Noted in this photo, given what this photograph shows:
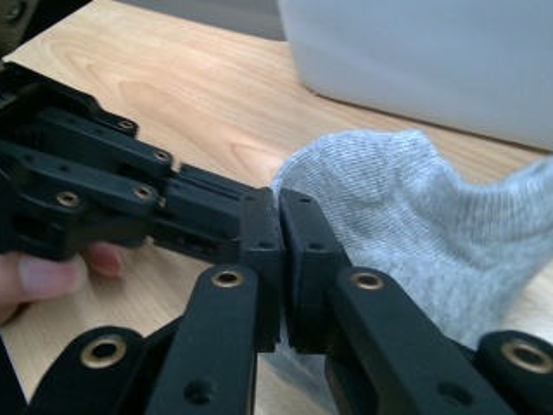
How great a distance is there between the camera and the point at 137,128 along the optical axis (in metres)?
0.148

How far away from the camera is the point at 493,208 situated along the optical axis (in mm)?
112

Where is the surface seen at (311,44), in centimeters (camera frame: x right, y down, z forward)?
(1.6, -7.7, 17.9)

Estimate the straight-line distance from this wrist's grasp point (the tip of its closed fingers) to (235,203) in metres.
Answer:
0.024

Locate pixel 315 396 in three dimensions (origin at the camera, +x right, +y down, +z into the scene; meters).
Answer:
(0.010, 0.051, 0.102)

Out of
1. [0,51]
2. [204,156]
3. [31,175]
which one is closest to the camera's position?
[31,175]

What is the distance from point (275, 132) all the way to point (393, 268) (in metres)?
0.105

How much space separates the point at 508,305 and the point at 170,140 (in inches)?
6.87

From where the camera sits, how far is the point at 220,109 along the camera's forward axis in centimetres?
21.8

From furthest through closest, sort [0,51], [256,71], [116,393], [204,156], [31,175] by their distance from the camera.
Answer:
[256,71] > [204,156] > [0,51] > [31,175] > [116,393]

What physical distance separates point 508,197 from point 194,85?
19.2 centimetres

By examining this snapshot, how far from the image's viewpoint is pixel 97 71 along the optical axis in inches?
11.23

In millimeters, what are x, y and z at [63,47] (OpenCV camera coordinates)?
(-199, -149, 331)

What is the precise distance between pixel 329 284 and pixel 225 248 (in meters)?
0.056

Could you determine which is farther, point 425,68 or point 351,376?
point 425,68

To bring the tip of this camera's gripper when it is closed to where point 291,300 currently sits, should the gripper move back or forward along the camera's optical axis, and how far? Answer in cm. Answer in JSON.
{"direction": "back", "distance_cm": 3.3}

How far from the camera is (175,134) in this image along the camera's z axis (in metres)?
0.214

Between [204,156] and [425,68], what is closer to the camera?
[425,68]

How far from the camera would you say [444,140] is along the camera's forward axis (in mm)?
168

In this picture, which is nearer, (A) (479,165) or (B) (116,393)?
(B) (116,393)

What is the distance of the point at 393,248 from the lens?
0.119 metres

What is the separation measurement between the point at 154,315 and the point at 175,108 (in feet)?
0.446

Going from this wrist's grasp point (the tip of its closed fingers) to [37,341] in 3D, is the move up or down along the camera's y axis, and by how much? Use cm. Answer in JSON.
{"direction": "down", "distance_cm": 4.8}

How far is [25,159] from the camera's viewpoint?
0.331 feet

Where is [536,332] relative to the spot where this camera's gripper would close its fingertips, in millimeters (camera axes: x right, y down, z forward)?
(78, 29, 5)

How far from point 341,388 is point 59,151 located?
11.8cm

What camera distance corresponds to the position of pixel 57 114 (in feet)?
0.418
